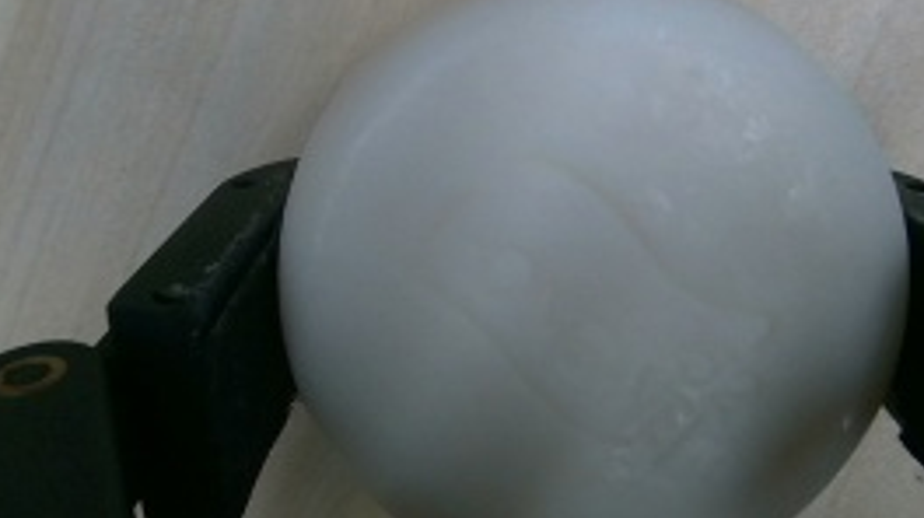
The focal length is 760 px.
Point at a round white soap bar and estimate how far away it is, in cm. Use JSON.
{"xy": [593, 232], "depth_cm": 6.9}
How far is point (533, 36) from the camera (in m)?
0.071
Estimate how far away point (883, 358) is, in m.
0.076
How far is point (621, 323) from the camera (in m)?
0.070
